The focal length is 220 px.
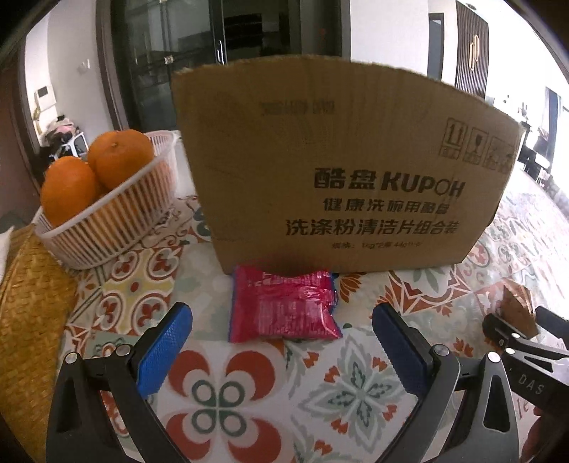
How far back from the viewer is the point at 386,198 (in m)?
0.115

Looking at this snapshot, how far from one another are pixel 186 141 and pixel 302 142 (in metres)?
0.057

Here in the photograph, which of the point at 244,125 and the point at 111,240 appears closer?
the point at 244,125

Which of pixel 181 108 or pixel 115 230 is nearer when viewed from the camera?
pixel 181 108

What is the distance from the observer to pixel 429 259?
159mm

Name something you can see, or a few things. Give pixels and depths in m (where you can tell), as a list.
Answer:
- white slatted basket (106, 228): 0.169 m
- woven mat (32, 302)
- tall cardboard box (337, 171): 0.104 m
- pink snack packet (284, 307): 0.134 m

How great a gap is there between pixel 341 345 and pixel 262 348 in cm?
5.4

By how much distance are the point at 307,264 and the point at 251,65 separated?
131 mm

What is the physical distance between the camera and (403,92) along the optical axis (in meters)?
0.070

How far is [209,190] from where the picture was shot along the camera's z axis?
4.48 inches

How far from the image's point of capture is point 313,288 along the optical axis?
0.143m

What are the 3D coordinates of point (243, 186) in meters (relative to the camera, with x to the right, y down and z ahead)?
(-0.020, -0.030, 0.112)

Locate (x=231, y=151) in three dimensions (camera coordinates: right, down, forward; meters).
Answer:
(-0.024, -0.044, 0.098)

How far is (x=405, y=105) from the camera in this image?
75 millimetres

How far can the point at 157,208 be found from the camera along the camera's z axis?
225mm

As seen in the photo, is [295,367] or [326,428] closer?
[326,428]

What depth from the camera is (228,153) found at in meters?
0.098

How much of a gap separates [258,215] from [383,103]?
0.298ft
